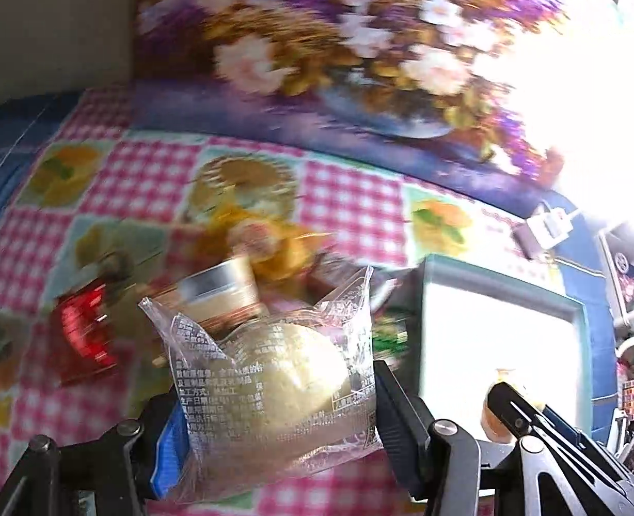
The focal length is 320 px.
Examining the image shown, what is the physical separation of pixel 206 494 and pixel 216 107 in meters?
0.372

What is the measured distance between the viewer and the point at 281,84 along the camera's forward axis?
0.314 m

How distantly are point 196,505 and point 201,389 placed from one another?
0.616 ft

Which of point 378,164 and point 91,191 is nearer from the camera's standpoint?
point 91,191

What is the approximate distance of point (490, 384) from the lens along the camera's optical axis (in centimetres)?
27.9

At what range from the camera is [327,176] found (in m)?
0.360

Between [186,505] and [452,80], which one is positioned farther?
[452,80]

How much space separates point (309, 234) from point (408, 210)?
15.0 centimetres

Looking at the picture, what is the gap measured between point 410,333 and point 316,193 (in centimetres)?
17.7

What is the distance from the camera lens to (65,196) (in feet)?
0.915

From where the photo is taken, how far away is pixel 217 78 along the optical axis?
306 mm

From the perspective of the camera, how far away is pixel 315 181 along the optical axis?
1.156ft

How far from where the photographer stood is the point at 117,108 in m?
0.362

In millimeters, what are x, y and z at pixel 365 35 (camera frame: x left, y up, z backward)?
(-56, 232, -269)

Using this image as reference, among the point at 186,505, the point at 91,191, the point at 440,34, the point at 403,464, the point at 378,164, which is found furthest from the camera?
the point at 378,164

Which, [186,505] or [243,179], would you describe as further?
[243,179]

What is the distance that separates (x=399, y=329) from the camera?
10.51 inches

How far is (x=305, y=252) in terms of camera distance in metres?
0.273

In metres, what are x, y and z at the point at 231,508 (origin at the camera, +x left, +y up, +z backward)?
(0.063, -0.196, -0.184)

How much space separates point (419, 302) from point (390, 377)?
19.8 cm

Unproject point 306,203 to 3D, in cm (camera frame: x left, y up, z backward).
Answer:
(1.0, 5.8, -33.5)

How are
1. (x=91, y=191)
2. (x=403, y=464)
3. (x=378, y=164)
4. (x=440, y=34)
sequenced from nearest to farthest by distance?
(x=403, y=464)
(x=440, y=34)
(x=91, y=191)
(x=378, y=164)

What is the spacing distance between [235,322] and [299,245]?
0.087 meters
